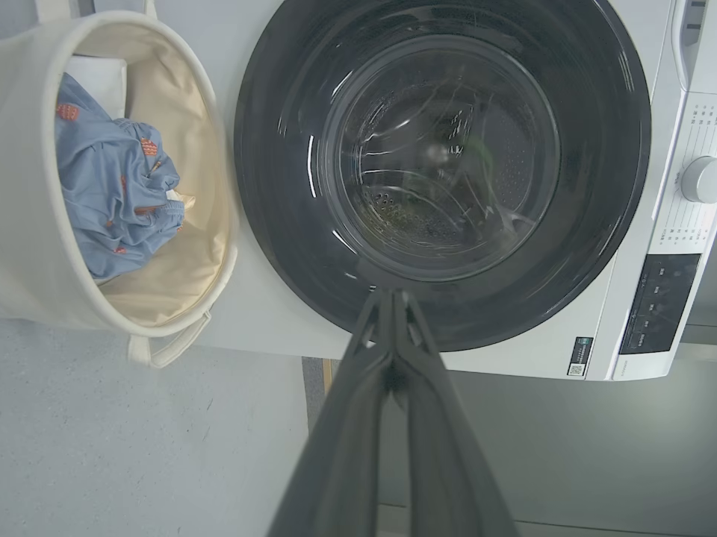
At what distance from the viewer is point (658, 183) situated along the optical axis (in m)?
0.371

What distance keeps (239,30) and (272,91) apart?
0.078 meters

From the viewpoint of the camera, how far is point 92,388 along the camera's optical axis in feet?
1.977

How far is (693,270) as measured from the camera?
0.403 m

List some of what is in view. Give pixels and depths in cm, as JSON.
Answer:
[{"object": "perforated drum", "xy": [388, 212], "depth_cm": 50.4}]

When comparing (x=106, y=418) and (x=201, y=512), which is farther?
(x=201, y=512)

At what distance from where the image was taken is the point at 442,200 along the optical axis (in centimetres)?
48.0

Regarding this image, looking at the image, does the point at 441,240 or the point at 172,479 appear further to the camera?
the point at 172,479

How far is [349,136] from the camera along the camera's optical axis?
47.2 centimetres

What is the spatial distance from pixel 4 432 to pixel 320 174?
0.502 m

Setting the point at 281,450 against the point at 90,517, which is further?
the point at 281,450

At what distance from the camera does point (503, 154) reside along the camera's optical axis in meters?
0.433

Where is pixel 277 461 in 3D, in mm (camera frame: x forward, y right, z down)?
(1323, -278, 674)

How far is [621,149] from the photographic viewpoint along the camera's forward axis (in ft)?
1.139

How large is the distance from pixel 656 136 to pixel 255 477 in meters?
1.301

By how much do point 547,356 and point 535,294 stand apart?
107 millimetres

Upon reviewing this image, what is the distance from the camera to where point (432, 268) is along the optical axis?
500mm

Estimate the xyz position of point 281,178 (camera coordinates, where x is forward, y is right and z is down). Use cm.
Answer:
(47.6, -9.5, -11.3)
